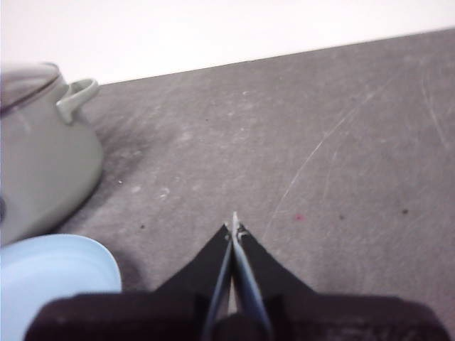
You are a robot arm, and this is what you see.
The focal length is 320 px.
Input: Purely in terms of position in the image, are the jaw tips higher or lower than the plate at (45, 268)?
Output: Higher
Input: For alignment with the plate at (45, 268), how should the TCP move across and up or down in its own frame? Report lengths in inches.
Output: Left: 6.8 in / down: 4.7 in
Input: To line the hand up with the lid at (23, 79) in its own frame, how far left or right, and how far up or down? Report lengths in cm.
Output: Left: 26.8 cm / up: 3.1 cm
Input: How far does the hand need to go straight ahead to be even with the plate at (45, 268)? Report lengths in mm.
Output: About 129 mm
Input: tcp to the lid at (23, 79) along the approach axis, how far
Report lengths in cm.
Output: About 31.0 cm
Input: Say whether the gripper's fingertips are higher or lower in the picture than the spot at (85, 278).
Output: Higher
